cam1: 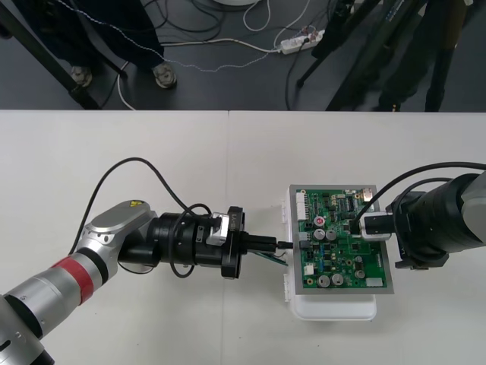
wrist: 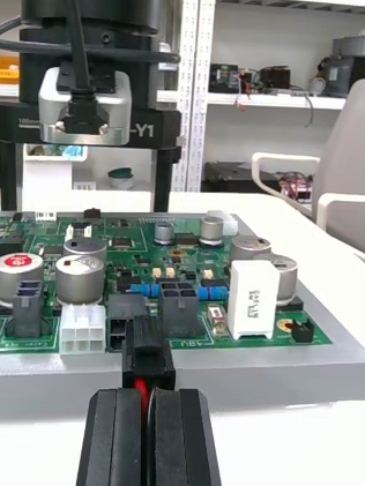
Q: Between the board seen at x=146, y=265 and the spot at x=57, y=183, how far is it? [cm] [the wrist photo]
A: 231.6
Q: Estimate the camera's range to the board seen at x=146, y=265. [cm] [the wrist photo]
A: 21.7
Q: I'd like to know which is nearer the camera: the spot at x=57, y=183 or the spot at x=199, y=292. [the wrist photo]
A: spot at x=199, y=292
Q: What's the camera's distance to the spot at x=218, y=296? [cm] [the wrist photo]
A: 18.3
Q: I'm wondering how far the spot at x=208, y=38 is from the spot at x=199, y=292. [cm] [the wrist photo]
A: 234.3
